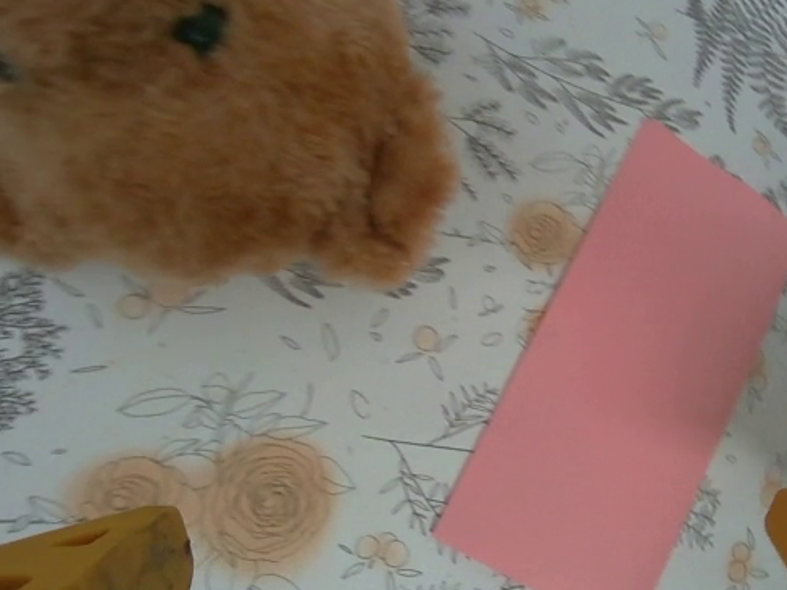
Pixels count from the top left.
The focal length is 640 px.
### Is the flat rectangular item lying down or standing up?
It is lying flat on the patterned surface.

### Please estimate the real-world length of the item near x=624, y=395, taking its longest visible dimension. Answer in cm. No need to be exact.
approx. 20 centimetres

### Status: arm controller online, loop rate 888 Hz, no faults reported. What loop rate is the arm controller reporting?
The arm controller is reporting a loop rate of 888 Hz.

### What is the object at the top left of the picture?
A furry plush toy

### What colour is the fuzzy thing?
Orange-brown

